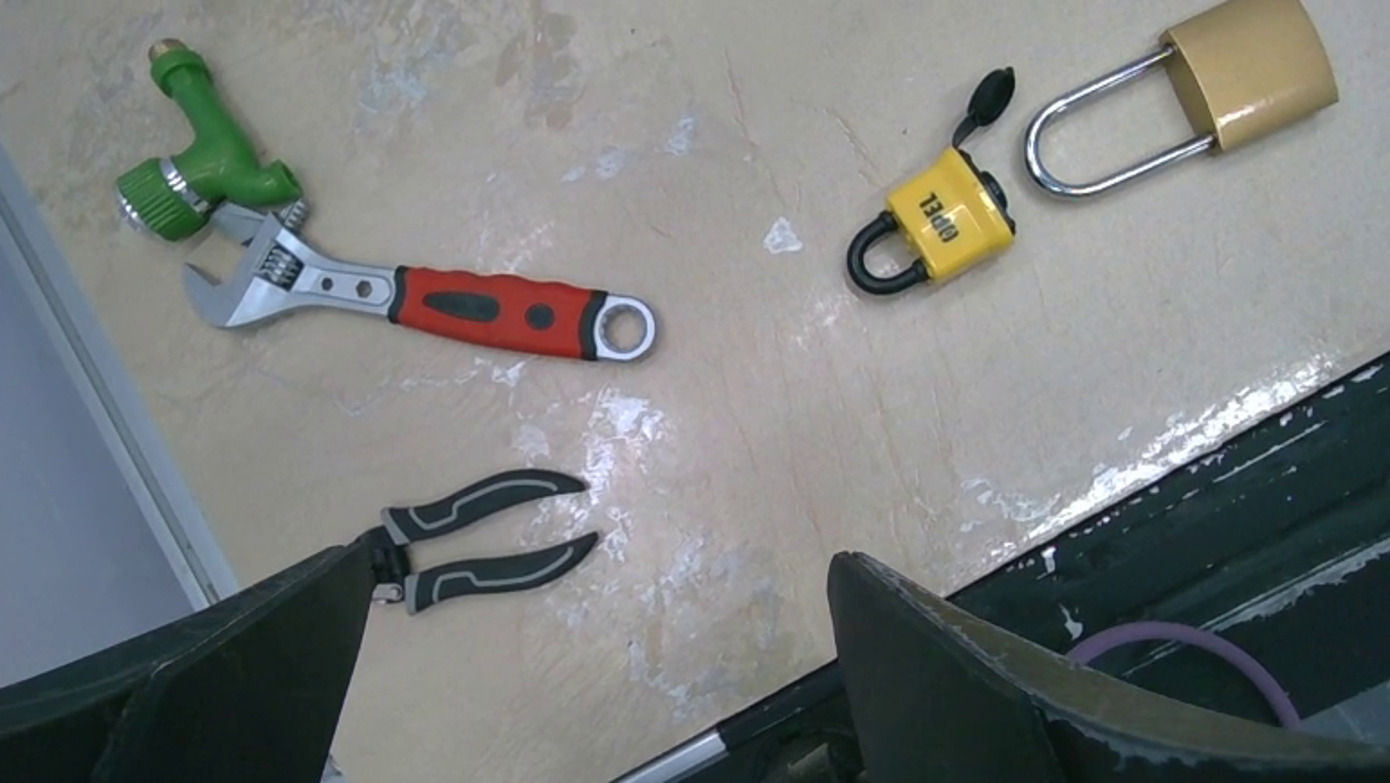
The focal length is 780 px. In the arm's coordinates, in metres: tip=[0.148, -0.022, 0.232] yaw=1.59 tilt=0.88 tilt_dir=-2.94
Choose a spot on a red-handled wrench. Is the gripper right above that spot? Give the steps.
Red-handled wrench: at (516, 314)
Going straight down, the gripper lands at: (716, 499)
Error right in the picture ≈ -0.094 m
Error up in the picture ≈ 0.087 m
Picture right, in the arm's axes = (cos(yaw), sin(yaw)) = (cos(1.59), sin(1.59)) = (-0.019, 1.000)
Picture up, in the arm's axes = (-sin(yaw), cos(yaw)) = (-1.000, -0.019)
Move = error right × picture right + error up × picture up = -0.094 × (-0.019, 1.000) + 0.087 × (-1.000, -0.019) = (-0.085, -0.096) m
Target = tip + move = (0.148, -0.022) + (-0.085, -0.096) = (0.063, -0.118) m
Distance to move = √((-0.085)² + (-0.096)²) = 0.128 m
Lined up (within 0.02 m)? 0.128 ≥ 0.02, so no
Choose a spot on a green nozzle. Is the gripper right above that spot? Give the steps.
Green nozzle: at (172, 193)
Going straight down, the gripper lands at: (716, 499)
Error right in the picture ≈ -0.273 m
Error up in the picture ≈ 0.150 m
Picture right, in the arm's axes = (cos(yaw), sin(yaw)) = (cos(1.59), sin(1.59)) = (-0.019, 1.000)
Picture up, in the arm's axes = (-sin(yaw), cos(yaw)) = (-1.000, -0.019)
Move = error right × picture right + error up × picture up = -0.273 × (-0.019, 1.000) + 0.150 × (-1.000, -0.019) = (-0.145, -0.276) m
Target = tip + move = (0.148, -0.022) + (-0.145, -0.276) = (0.003, -0.298) m
Distance to move = √((-0.145)² + (-0.276)²) = 0.312 m
Lined up (within 0.02 m)? 0.312 ≥ 0.02, so no
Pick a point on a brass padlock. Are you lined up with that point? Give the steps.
Brass padlock: at (1244, 55)
Going straight down, the gripper lands at: (716, 499)
Error right in the picture ≈ 0.214 m
Error up in the picture ≈ 0.185 m
Picture right, in the arm's axes = (cos(yaw), sin(yaw)) = (cos(1.59), sin(1.59)) = (-0.019, 1.000)
Picture up, in the arm's axes = (-sin(yaw), cos(yaw)) = (-1.000, -0.019)
Move = error right × picture right + error up × picture up = 0.214 × (-0.019, 1.000) + 0.185 × (-1.000, -0.019) = (-0.189, 0.210) m
Target = tip + move = (0.148, -0.022) + (-0.189, 0.210) = (-0.041, 0.188) m
Distance to move = √((-0.189)² + 0.210²) = 0.283 m
Lined up (within 0.02 m)? 0.283 ≥ 0.02, so no
